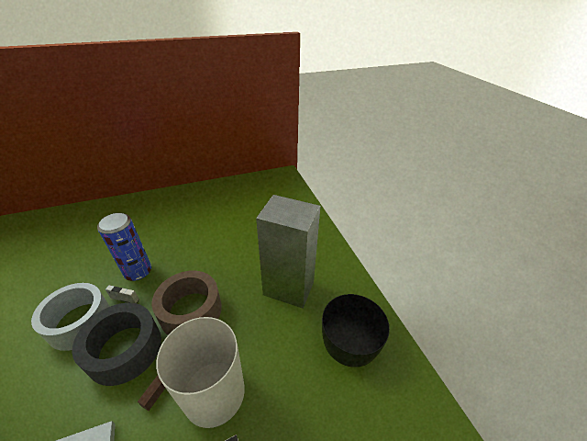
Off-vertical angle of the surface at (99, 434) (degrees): 90 deg
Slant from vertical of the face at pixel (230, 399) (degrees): 1 deg
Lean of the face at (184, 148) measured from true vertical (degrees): 0 deg
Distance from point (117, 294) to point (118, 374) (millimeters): 156mm
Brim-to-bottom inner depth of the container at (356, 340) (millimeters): 47mm
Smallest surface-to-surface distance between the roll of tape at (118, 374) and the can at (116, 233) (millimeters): 83mm
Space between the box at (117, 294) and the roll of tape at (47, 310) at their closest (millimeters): 9mm
